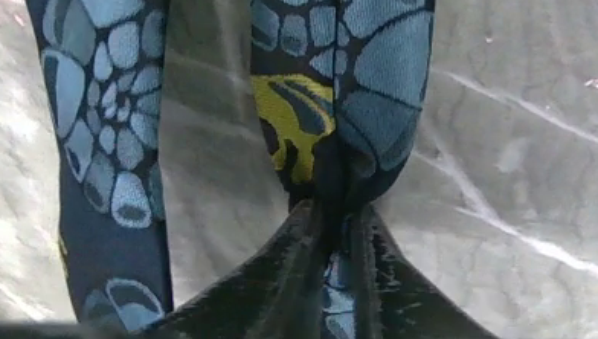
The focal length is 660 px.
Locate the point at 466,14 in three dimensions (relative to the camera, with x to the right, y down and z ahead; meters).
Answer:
(0.031, -0.029, 0.120)

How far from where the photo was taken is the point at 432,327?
0.259 feet

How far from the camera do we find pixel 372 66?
124 mm

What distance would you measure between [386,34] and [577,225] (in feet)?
0.209

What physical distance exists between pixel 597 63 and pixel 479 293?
6.6cm

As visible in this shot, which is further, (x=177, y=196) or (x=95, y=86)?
(x=177, y=196)

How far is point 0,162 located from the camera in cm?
16.7

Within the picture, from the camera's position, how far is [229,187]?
0.156m

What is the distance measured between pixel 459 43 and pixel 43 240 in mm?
120

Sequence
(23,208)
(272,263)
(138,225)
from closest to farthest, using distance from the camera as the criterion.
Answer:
(272,263)
(138,225)
(23,208)

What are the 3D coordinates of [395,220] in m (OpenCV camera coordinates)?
(0.023, 0.012, 0.152)

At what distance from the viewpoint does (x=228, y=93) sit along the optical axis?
0.141 m

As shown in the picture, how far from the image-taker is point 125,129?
0.448 feet

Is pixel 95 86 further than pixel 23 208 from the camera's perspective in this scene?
No

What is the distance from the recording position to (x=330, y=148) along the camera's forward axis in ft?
0.443

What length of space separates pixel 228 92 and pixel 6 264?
90 millimetres

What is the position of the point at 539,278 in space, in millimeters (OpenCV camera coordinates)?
(58, 26, 154)

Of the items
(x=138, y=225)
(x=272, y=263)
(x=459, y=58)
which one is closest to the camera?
(x=272, y=263)

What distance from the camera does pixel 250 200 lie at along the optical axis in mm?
158

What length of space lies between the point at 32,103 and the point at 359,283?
0.094 metres

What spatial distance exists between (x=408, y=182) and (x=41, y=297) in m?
0.112

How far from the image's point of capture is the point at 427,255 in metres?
0.156
